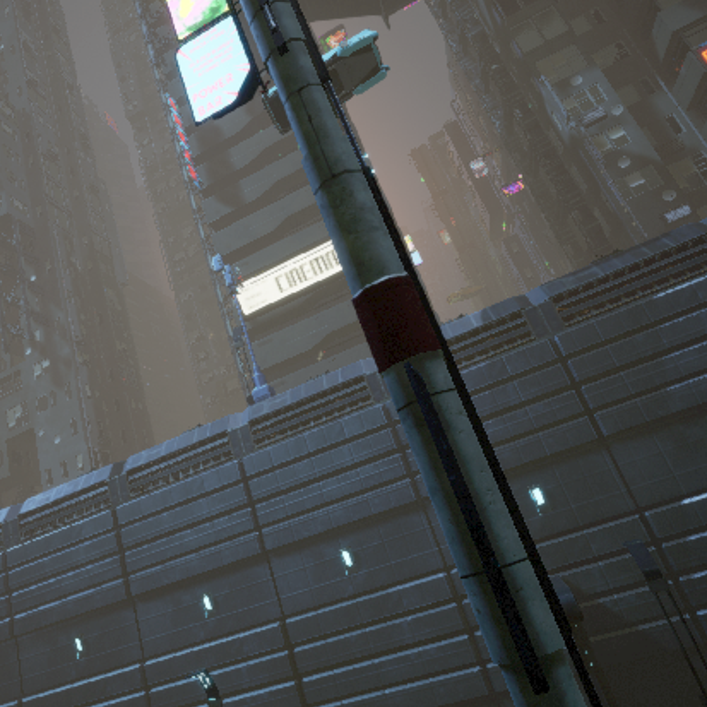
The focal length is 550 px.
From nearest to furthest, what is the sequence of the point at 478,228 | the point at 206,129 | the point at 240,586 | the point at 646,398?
the point at 646,398 → the point at 240,586 → the point at 206,129 → the point at 478,228

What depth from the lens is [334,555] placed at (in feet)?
62.7

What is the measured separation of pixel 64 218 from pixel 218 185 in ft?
65.4

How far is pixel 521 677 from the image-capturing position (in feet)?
18.8

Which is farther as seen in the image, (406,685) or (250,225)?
(250,225)

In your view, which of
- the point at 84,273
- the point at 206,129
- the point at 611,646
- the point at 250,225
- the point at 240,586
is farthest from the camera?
the point at 84,273

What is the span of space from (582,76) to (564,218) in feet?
26.0

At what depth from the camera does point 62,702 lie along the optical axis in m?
19.8

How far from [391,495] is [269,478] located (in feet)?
15.1

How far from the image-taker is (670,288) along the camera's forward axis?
62.9 feet

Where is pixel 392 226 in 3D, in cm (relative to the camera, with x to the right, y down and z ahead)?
(54, -191, 852)

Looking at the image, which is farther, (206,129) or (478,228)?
(478,228)

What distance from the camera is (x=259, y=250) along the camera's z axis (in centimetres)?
3844

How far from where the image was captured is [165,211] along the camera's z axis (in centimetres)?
7542

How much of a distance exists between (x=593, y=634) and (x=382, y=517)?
272 inches

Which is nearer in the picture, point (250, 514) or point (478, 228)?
point (250, 514)

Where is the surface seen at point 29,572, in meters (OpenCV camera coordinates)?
(-13.87, 9.38, 21.62)

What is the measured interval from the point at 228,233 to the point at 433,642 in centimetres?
2916

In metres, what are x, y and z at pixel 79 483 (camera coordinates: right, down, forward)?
(-12.35, 5.85, 23.08)

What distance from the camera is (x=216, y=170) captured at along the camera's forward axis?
3961 centimetres

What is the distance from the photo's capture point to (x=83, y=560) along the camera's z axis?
21.2 m

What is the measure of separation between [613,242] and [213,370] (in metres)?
47.0

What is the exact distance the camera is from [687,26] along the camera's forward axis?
31.6m
